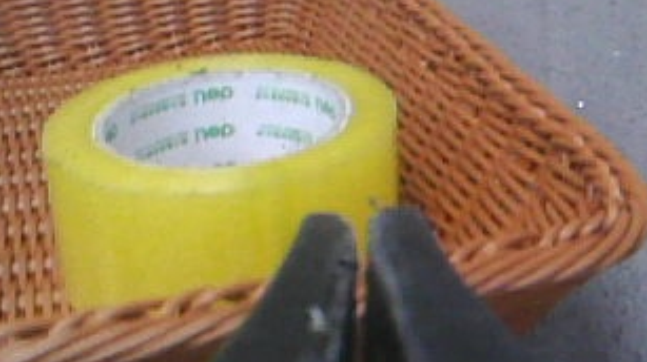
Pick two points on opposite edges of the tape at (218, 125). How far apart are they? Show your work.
Actual size: about 10.2 cm
Edges: (51, 196), (395, 144)
Apparent size = sqrt((395 - 51)^2 + (196 - 144)^2) = 348 px
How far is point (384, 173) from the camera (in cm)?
31.1
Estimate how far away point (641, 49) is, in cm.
55.4
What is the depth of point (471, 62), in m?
0.37
